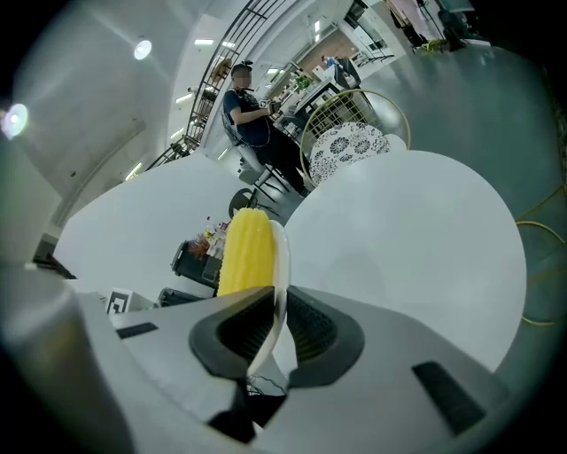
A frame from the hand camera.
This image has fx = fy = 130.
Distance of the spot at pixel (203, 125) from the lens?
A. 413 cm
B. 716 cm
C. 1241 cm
A
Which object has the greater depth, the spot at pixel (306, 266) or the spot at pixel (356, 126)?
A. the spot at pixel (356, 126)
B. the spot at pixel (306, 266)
A
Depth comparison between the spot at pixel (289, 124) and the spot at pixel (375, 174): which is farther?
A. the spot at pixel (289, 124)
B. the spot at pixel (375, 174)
A
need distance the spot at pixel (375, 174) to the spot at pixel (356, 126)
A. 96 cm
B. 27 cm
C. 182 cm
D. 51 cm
D
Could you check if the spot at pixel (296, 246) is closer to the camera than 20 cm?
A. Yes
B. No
B
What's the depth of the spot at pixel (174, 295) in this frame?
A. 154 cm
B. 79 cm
A
